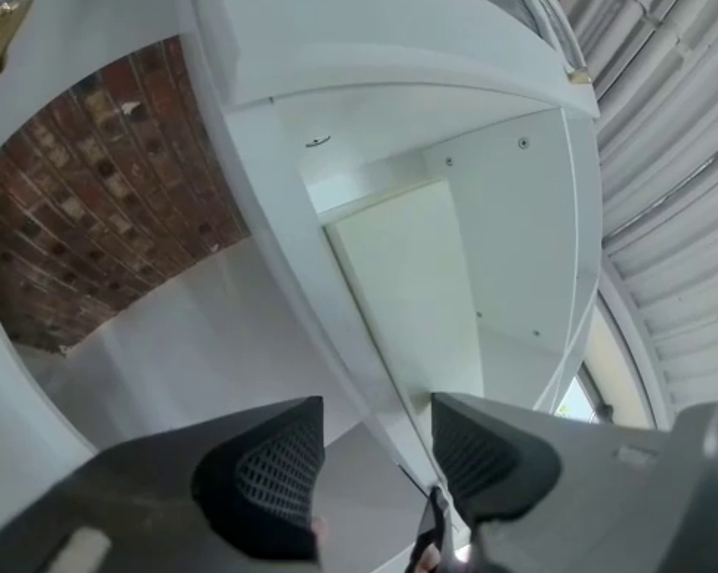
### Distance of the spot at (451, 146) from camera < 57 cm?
yes

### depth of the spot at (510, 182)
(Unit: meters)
0.246 m

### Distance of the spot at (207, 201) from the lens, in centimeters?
50.7 cm

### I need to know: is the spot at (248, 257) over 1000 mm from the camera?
no

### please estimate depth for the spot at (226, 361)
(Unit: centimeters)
61.7 cm

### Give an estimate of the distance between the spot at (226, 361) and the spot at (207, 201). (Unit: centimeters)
46.6 cm

